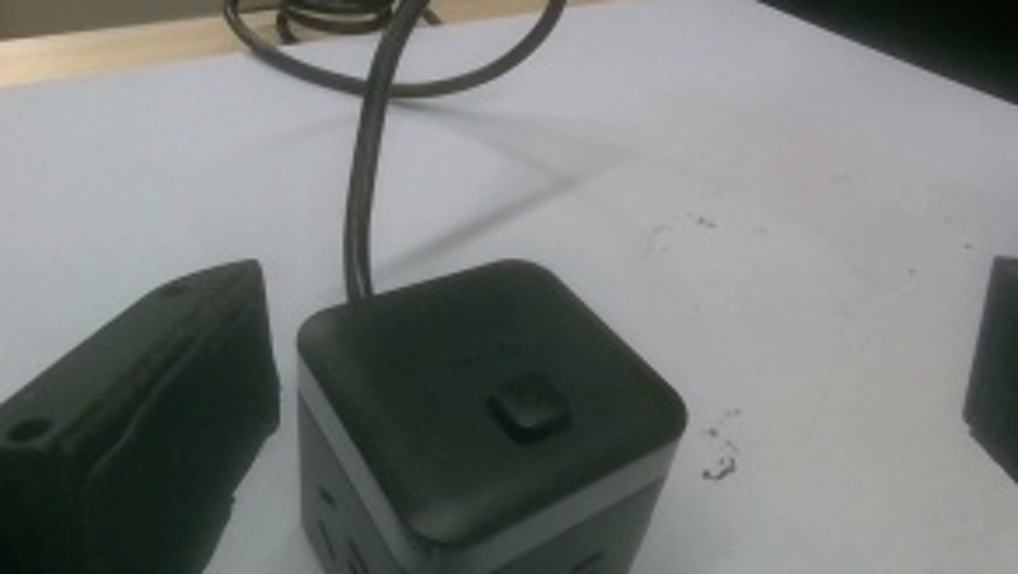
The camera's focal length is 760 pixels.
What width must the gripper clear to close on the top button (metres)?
About 0.012 m.
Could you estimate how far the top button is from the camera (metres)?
0.134 m.
